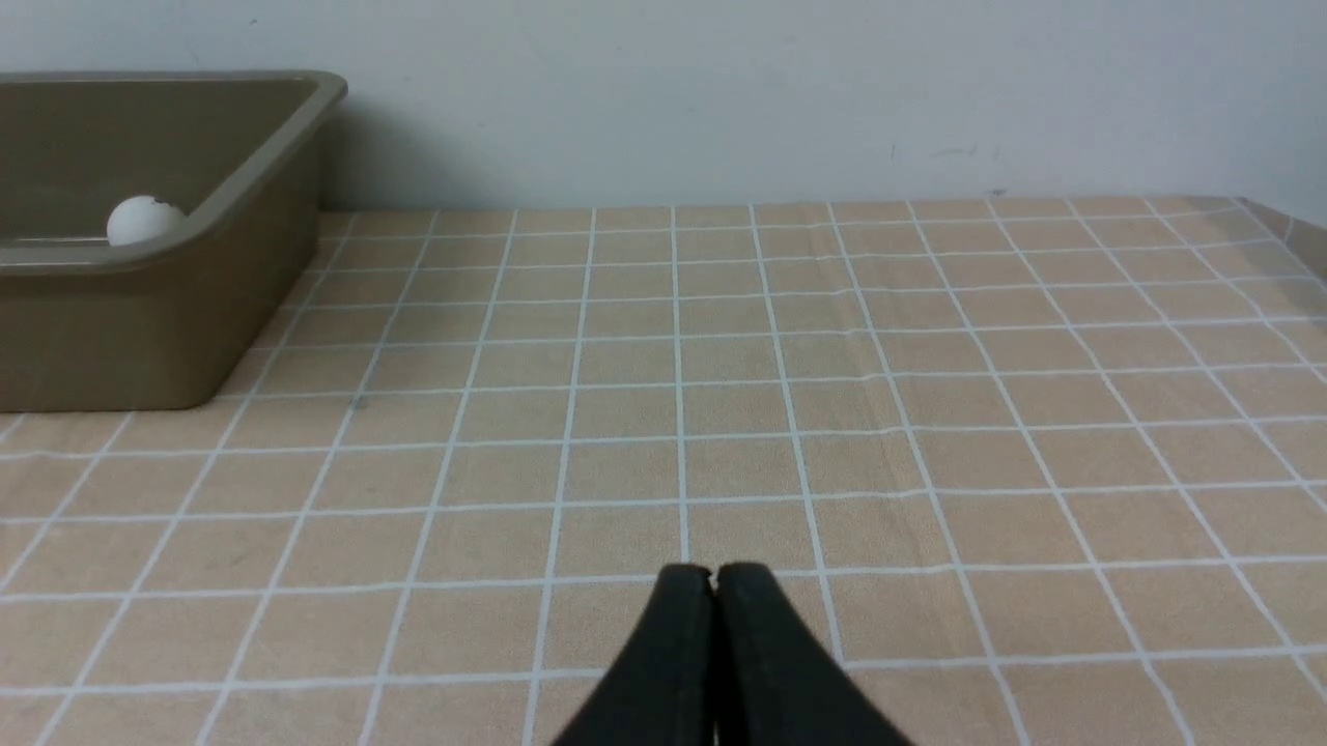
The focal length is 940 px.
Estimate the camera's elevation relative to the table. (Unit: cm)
24.2
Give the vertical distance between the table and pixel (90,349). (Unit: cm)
3.9
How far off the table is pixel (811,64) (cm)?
8.1
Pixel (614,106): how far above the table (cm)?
5.9
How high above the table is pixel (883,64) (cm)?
8.0
